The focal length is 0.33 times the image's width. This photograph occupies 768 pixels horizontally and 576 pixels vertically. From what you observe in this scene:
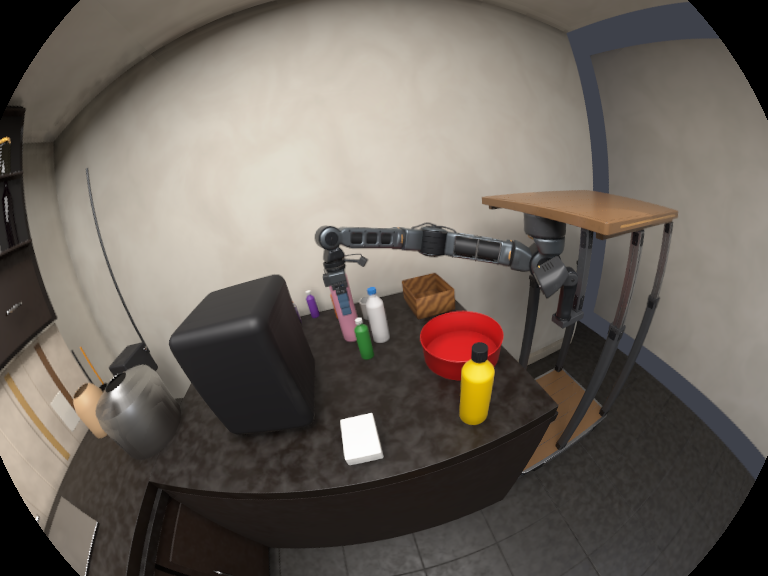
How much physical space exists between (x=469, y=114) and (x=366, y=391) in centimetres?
133.1

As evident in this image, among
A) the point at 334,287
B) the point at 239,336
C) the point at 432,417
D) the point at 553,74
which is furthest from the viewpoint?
the point at 553,74

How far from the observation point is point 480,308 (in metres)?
1.49

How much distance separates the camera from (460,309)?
1.07 metres

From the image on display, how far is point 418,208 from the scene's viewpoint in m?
1.17

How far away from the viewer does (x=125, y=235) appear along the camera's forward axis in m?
0.85

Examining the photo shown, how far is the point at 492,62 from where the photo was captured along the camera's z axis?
2.974 feet

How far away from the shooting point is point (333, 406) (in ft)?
2.29

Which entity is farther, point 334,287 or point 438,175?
point 438,175

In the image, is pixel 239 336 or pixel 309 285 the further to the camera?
pixel 309 285

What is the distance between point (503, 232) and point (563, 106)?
1045 mm

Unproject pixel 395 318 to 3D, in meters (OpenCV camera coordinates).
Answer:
(0.050, 0.134, 1.101)

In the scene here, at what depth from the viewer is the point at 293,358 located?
615 millimetres

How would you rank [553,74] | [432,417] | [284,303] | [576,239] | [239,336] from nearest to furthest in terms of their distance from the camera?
1. [239,336]
2. [432,417]
3. [284,303]
4. [553,74]
5. [576,239]

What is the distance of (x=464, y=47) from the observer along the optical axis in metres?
0.86

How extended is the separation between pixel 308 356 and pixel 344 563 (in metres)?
1.18

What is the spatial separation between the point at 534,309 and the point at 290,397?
117.8cm

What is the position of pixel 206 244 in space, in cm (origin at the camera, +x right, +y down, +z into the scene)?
(-87.1, -21.4, 101.5)

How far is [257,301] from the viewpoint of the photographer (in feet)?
1.79

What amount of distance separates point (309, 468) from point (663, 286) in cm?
270.9

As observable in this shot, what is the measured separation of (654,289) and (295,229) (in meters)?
1.71

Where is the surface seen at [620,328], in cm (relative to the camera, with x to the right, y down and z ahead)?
(84.8, 14.5, 61.5)
